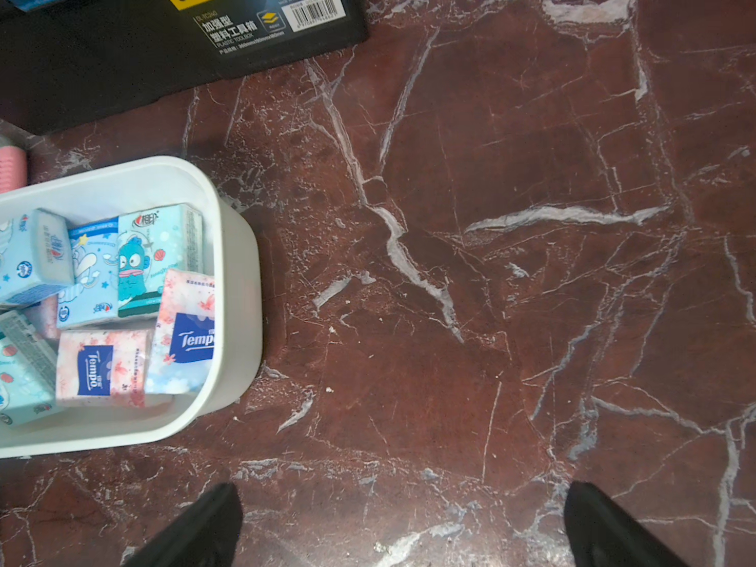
Question: Would a 10 cm advance of the TCP along its approach vector fall short of the blue pack at 11,266? Return a boolean.
Answer: True

Question: Which direction, left or right, aligns the end effector with the blue pack at 11,266?
Answer: Left.

Question: From the hand camera, give the blue pack at 11,266's vertical offset from the gripper centerline. In centimeters, please.
Answer: 0.4 cm up.

